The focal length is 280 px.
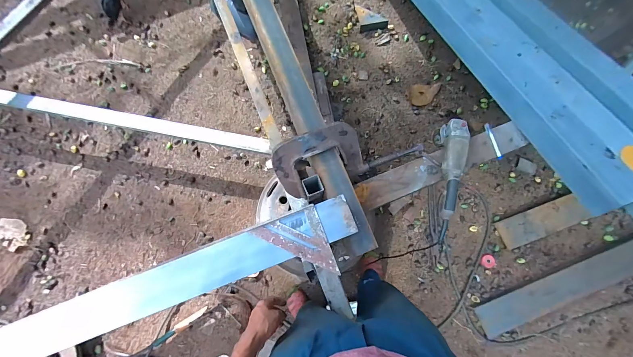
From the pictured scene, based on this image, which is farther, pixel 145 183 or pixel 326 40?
pixel 326 40

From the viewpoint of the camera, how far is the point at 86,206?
1416 millimetres

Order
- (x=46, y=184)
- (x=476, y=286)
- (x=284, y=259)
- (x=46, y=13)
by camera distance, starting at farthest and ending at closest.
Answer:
(x=46, y=13)
(x=46, y=184)
(x=476, y=286)
(x=284, y=259)

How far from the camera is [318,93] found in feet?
4.779

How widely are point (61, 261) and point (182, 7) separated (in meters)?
1.510

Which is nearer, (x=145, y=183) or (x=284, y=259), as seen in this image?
(x=284, y=259)

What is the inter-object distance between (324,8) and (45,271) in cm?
199.7

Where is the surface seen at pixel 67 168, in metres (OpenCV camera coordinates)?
(-1.283, -0.053, 1.463)

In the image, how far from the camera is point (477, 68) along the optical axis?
3.659 feet

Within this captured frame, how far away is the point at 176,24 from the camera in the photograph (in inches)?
65.25

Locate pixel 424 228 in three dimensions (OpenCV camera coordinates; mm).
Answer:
(525, 243, 1378)

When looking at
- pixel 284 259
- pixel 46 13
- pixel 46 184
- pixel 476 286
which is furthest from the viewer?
pixel 46 13

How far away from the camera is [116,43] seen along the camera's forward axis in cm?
161.9

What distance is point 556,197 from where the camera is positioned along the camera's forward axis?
1397mm

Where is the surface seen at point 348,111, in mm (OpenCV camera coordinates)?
(174, -357, 1520)

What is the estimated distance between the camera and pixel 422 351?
0.492 meters

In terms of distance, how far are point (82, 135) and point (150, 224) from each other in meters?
0.616

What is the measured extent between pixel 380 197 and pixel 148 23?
1697 millimetres

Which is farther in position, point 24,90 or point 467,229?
point 24,90

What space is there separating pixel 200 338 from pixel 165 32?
1.640 m

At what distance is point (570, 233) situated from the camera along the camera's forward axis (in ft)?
4.509

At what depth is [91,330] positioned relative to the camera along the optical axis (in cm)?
69.6

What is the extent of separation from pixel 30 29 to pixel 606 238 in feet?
10.601
